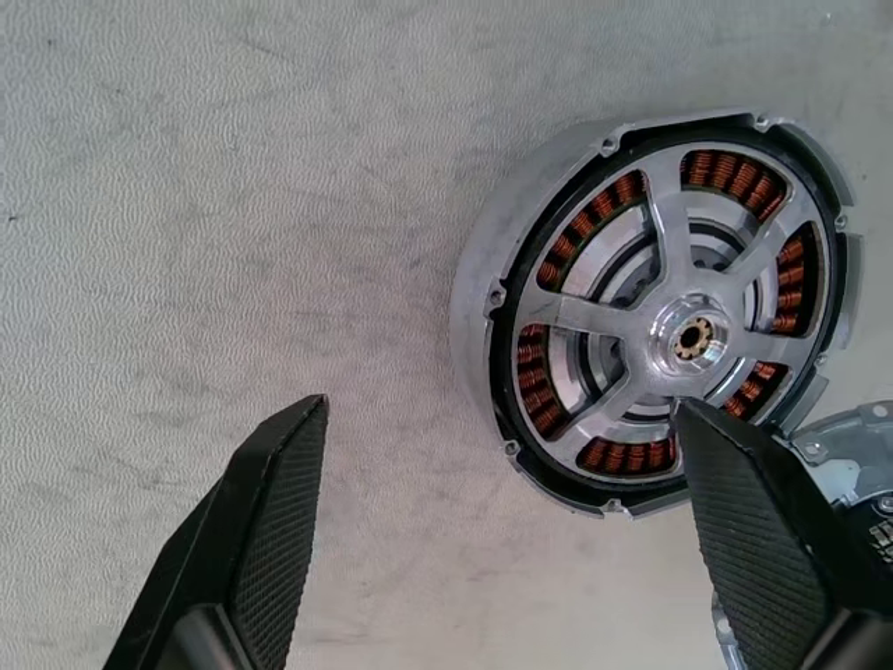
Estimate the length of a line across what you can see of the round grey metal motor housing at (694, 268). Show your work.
Real span ~ 9.7 cm
Edges: (479, 408), (842, 174)
Span in pixels = sqrt((842 - 479)**2 + (408 - 174)**2) = 432 px
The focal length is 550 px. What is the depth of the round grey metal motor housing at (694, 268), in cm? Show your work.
Depth = focal length * real span / span in pixels = 550 * 9.7 / 432 = 12.3 cm
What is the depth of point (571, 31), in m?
0.129
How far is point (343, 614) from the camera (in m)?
0.161
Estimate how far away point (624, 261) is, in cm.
12.2
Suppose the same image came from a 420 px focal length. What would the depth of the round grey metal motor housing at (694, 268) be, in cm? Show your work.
Depth = focal length * real span / span in pixels = 420 * 9.7 / 432 = 9.4 cm
